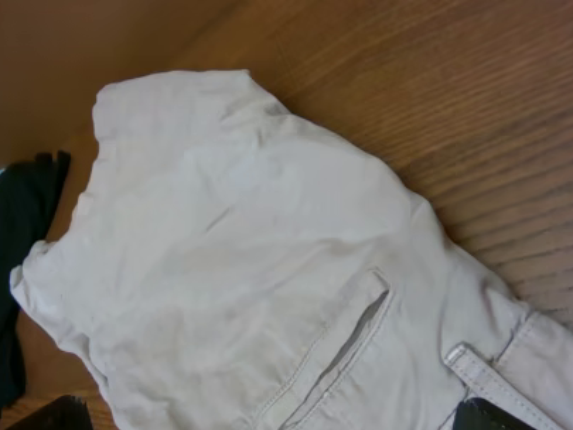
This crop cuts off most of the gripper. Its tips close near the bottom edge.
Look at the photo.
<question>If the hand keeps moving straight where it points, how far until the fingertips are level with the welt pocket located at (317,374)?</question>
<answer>12.6 centimetres forward.</answer>
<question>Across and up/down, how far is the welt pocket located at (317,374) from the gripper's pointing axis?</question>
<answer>2.5 centimetres right / 9.1 centimetres down.</answer>
